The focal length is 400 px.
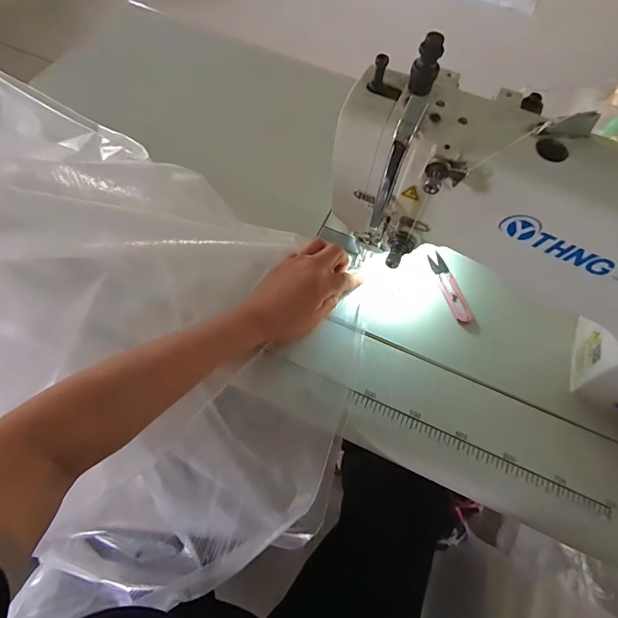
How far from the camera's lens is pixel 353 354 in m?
0.444

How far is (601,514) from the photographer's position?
1.256ft

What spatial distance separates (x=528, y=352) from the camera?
45.1 cm

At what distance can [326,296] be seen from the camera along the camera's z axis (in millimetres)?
437

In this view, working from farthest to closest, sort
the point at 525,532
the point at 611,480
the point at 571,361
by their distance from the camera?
the point at 525,532, the point at 571,361, the point at 611,480

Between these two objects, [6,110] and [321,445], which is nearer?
[321,445]

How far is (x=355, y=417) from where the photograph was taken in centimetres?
41.8

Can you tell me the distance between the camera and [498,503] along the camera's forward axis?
0.400 m

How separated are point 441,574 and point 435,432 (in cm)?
41.6

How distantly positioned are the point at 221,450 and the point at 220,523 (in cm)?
7.6

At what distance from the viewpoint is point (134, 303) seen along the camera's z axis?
16.46 inches

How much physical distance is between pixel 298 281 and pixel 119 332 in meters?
0.193

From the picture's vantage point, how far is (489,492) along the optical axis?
1.315ft

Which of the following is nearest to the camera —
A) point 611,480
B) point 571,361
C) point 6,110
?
point 611,480

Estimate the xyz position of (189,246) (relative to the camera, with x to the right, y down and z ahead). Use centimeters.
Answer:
(-13.6, -7.1, 45.2)

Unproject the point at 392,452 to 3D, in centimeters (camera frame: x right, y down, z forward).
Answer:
(8.6, 14.8, 40.9)

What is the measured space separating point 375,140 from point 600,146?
162mm

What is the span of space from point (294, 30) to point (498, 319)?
6.319 ft

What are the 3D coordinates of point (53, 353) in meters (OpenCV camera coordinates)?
(-0.254, 0.045, 0.395)

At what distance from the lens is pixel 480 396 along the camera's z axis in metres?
0.428

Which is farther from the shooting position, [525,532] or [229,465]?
[525,532]

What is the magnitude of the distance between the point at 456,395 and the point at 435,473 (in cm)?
8.5

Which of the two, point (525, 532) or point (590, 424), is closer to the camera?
point (590, 424)
